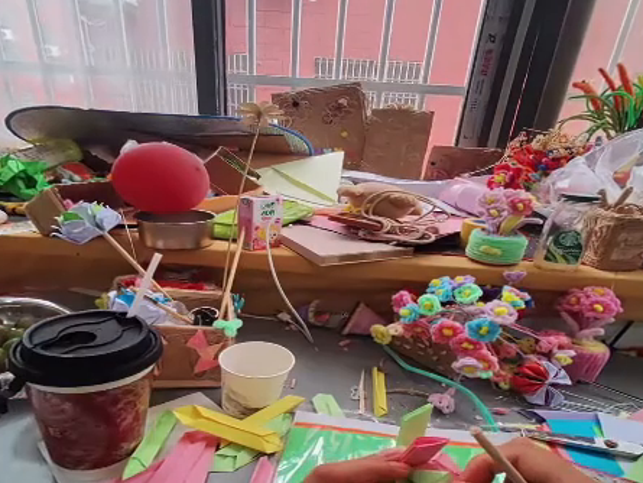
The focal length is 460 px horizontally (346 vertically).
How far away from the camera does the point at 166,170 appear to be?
578 mm

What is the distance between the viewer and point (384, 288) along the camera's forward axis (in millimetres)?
596

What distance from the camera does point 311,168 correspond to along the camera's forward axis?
0.97 meters

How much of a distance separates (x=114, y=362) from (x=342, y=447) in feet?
0.69

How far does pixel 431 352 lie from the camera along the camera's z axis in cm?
51.4

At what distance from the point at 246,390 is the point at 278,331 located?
21.7cm

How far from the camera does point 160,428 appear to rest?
36.8 cm

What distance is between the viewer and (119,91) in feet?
4.12

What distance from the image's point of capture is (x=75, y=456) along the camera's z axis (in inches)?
11.86

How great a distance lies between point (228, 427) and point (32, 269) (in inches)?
18.10

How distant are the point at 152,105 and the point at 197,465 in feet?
3.88

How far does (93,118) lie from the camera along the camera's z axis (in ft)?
3.13

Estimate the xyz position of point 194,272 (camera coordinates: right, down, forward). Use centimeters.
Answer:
(-16.8, 5.6, 61.4)

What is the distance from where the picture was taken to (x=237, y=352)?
15.90 inches

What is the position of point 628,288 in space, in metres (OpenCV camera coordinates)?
(0.372, 0.077, 0.532)

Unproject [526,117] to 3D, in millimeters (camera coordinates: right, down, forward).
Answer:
(464, -369, 1061)
